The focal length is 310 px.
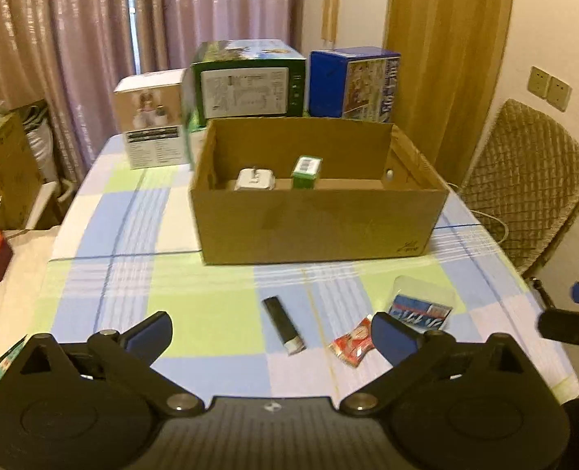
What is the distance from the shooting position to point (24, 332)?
1.748 ft

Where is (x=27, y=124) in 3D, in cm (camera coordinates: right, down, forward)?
(-120.2, -52.7, 95.1)

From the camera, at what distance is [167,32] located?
3.797 feet

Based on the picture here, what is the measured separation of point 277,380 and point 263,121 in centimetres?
40.4

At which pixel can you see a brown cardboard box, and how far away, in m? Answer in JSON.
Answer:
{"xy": [316, 226], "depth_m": 0.389}

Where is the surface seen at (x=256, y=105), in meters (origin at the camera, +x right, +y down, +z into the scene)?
(-0.058, -0.241, 0.529)

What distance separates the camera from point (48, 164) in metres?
1.162

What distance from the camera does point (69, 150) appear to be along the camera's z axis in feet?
4.368

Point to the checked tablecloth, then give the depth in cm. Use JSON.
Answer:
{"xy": [206, 308], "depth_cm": 37.4}

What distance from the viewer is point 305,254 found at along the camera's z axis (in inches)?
16.81

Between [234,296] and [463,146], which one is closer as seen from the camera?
[234,296]

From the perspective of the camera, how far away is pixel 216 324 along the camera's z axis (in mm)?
358

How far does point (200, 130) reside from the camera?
1.749 feet

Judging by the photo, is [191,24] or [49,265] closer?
[49,265]

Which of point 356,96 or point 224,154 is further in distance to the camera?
point 356,96

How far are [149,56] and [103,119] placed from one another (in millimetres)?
451

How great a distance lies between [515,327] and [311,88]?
595mm

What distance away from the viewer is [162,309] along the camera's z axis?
1.197 ft

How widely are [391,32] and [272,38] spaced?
872 mm
